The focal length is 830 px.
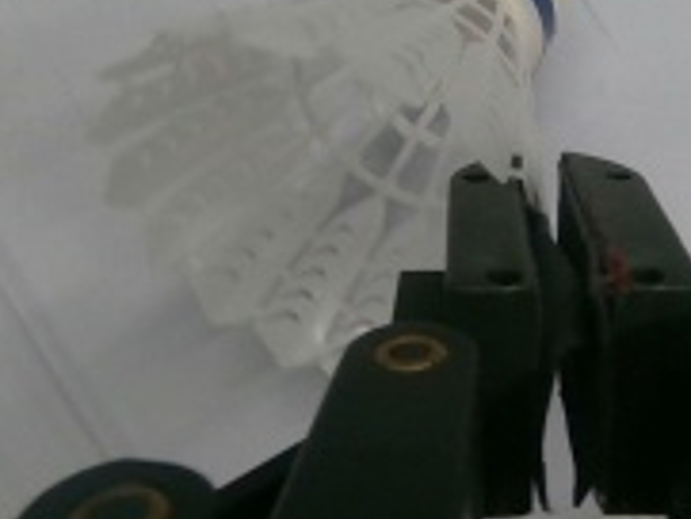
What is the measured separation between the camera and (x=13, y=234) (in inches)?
6.27

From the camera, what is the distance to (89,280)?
158 mm

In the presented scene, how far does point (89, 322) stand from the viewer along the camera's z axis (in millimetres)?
157

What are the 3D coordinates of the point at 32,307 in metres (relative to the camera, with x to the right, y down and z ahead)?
(-0.054, 0.009, 0.158)

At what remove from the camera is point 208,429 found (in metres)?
0.15

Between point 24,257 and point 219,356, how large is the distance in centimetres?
3.8

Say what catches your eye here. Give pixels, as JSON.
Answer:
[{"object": "shuttlecock", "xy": [356, 127]}]

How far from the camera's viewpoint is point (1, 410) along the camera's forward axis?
156 mm

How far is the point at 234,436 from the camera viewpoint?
0.503 ft

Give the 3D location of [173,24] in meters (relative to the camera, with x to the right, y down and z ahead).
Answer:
(-0.031, -0.043, 0.162)

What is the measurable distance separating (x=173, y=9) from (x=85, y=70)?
0.02m

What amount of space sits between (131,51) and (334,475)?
0.12m

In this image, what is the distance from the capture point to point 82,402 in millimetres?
155

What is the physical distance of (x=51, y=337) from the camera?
0.16 meters

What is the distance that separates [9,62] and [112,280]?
4.4 cm
